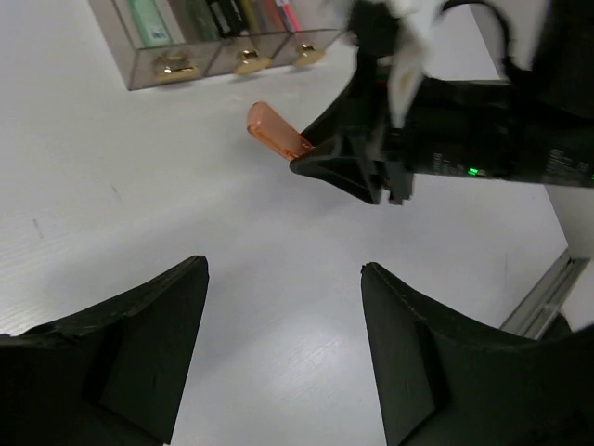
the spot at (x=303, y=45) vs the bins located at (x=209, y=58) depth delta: 2.3 inches.
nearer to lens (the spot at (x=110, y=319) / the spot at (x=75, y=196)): The spot at (x=110, y=319).
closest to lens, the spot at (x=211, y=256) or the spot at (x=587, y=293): The spot at (x=211, y=256).
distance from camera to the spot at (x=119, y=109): 13.0 inches.
